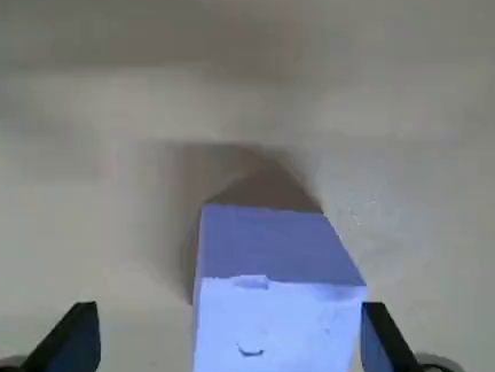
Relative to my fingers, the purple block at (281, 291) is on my right.
